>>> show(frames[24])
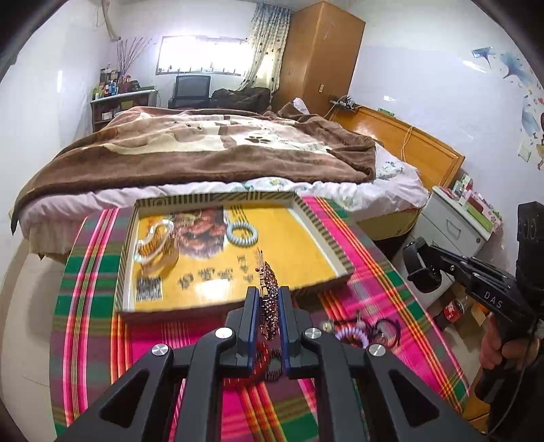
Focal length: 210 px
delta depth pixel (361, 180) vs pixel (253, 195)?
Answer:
Something like 44.9 centimetres.
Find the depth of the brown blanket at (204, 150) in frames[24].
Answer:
75.3 centimetres, roughly.
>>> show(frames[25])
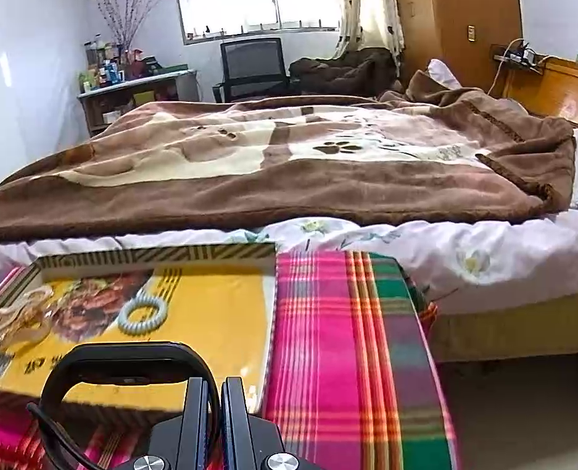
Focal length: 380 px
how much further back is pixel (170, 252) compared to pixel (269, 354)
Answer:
About 14.3 centimetres.
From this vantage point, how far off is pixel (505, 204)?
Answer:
Around 72.9 centimetres.
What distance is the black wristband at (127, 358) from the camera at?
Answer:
Its depth is about 11.1 centimetres.
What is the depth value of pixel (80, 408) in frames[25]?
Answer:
23.1 centimetres, roughly.
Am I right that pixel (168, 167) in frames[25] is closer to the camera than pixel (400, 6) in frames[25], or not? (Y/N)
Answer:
Y
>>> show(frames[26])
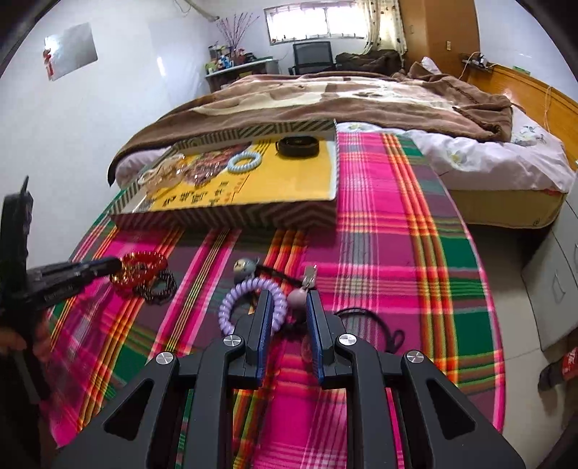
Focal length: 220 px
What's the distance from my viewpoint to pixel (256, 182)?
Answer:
Pixel (256, 182) sits about 27.5 centimetres away.
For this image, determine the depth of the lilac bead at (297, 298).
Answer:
Close to 14.7 centimetres.
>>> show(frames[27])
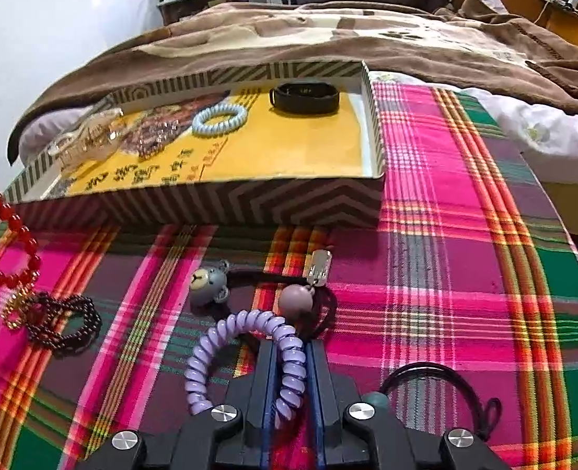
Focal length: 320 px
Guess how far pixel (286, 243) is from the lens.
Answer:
17.6 centimetres from the camera.
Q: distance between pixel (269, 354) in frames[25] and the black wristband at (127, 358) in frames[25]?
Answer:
I'd say 19.1 centimetres.
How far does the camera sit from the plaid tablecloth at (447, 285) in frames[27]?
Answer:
14.6 centimetres from the camera.
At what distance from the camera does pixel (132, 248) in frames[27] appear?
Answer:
The camera is 18.8 centimetres from pixel (132, 248) in frames[27].
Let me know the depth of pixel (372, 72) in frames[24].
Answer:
It's about 138.1 centimetres away.
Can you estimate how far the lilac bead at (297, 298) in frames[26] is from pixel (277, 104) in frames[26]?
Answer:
Somewhere around 83.6 centimetres.
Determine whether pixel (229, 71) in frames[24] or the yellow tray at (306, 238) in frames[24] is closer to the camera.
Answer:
the yellow tray at (306, 238) in frames[24]
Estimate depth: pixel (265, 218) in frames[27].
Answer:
Its depth is about 18.3 centimetres.
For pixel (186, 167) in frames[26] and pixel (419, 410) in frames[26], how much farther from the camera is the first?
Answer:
About 30.6 centimetres.
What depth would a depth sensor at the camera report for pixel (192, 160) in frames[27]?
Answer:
The depth is 24.5 centimetres.
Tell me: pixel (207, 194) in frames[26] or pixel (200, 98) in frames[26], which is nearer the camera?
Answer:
Pixel (207, 194) in frames[26] is closest.
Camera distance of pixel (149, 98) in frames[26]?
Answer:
Somewhere near 125.3 centimetres.
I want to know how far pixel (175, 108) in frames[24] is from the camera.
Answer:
The camera is 191.7 centimetres from pixel (175, 108) in frames[24].
